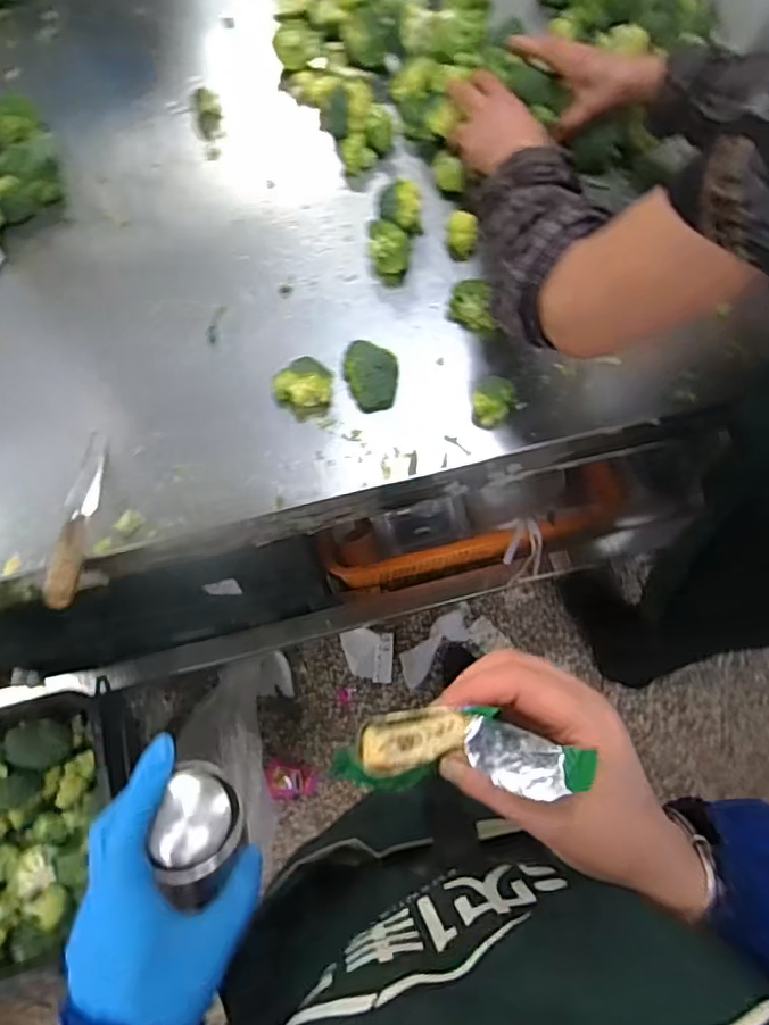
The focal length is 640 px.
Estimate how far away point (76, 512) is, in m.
0.588
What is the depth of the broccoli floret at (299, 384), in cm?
66.9
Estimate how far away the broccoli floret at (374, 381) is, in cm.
67.4
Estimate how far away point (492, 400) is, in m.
0.644
